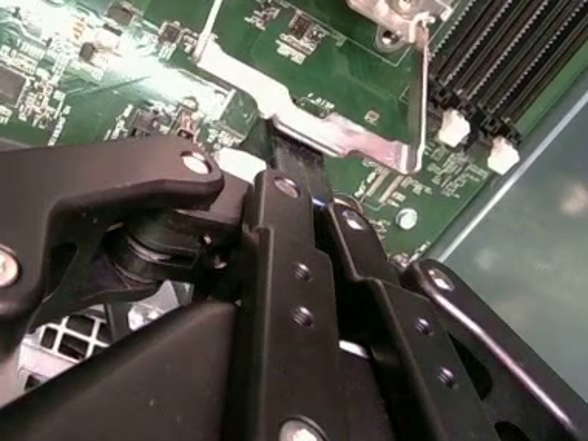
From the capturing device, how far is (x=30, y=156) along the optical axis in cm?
9.1

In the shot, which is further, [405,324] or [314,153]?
[314,153]

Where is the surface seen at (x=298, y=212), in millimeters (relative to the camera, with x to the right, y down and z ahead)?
(1, -2, 124)

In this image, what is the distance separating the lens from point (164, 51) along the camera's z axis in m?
0.188

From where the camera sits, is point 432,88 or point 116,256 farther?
point 432,88

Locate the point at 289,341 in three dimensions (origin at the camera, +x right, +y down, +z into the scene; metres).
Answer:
(-0.001, 0.016, 0.081)

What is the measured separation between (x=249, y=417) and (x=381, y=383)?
32 mm

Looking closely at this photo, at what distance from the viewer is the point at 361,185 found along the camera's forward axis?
22.2 centimetres

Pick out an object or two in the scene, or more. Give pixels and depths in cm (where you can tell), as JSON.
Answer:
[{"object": "green circuit board", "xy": [77, 25], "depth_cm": 18.0}, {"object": "swung-open cpu cover", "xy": [341, 127]}]

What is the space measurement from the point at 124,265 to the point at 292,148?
60 mm

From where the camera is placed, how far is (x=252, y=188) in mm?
127

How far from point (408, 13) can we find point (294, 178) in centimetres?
7.6

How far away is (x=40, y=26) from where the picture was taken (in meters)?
0.179

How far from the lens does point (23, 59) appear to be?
0.604 ft

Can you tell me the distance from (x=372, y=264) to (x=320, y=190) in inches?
1.16

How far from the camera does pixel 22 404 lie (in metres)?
0.062

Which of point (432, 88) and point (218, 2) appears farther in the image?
point (432, 88)

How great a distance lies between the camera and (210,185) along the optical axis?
0.375 ft
